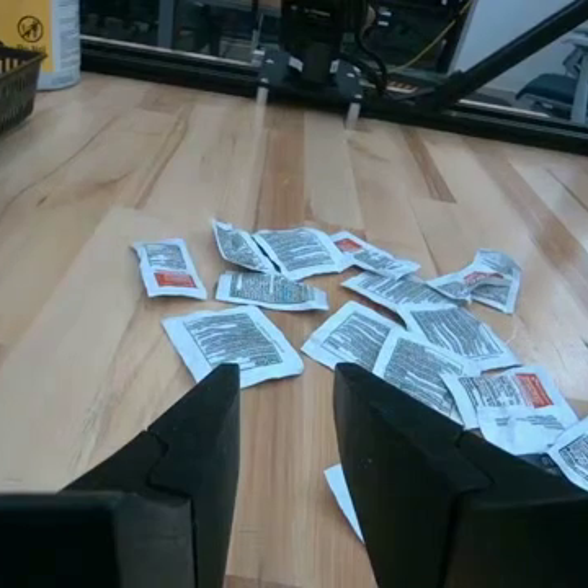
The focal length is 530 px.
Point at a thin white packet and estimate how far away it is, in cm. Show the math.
Pixel: (265, 291)
Endpoints: (218, 286), (325, 297)
Size in pixels = sqrt((325 - 218)^2 + (297 - 286)^2) = 108 px
Physical size: about 6.1 cm
Depth = focal length * physical size / size in pixels = 530 * 6.1 / 108 = 29.9 cm
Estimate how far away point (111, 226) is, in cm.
33.7
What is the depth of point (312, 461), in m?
0.209
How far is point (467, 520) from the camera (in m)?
0.057
